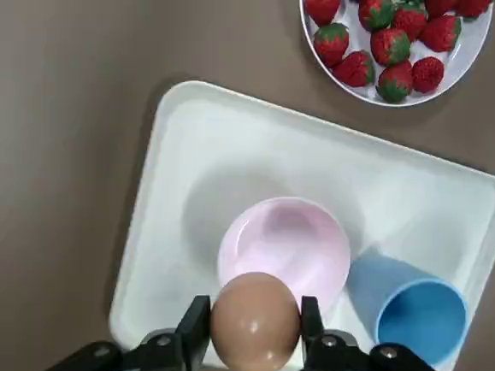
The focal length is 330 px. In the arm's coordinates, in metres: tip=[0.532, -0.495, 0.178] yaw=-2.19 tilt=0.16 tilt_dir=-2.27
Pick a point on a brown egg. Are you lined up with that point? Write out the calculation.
Brown egg: pixel (255, 324)
Going straight down, the gripper lands at: (257, 317)
Gap right in the picture ≈ -0.003 m
Gap up in the picture ≈ 0.009 m, ignoring height (the point only appears below the landing spot because of the viewpoint)
Picture right, in the arm's axes = (cos(yaw), sin(yaw)) = (cos(-2.19), sin(-2.19)) = (-0.580, -0.814)
Picture up, in the arm's axes = (-sin(yaw), cos(yaw)) = (0.814, -0.580)
Move = gap right * picture right + gap up * picture up = -0.003 * (-0.580, -0.814) + 0.009 * (0.814, -0.580) = (0.009, -0.003) m
New position = tip + move = (0.532, -0.495) + (0.009, -0.003) = (0.541, -0.498) m
Length of the move = sqrt(0.009^2 + (-0.003)^2) = 0.009 m
Lined up (within 0.02 m)? 0.009 < 0.02, so yes
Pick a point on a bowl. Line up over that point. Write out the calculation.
Bowl: pixel (285, 244)
Going straight down, the gripper lands at: (257, 317)
Gap right in the picture ≈ 0.043 m
Gap up in the picture ≈ -0.006 m, ignoring height (the point only appears above the landing spot because of the viewpoint)
Picture right, in the arm's axes = (cos(yaw), sin(yaw)) = (cos(-2.19), sin(-2.19)) = (-0.580, -0.814)
Picture up, in the arm's axes = (-sin(yaw), cos(yaw)) = (0.814, -0.580)
Move = gap right * picture right + gap up * picture up = 0.043 * (-0.580, -0.814) + (-0.006) * (0.814, -0.580) = (-0.030, -0.032) m
New position = tip + move = (0.532, -0.495) + (-0.030, -0.032) = (0.502, -0.527) m
Length of the move = sqrt((-0.030)^2 + (-0.032)^2) = 0.044 m
Lined up before the move (within 0.02 m)? 0.044 >= 0.02, so no
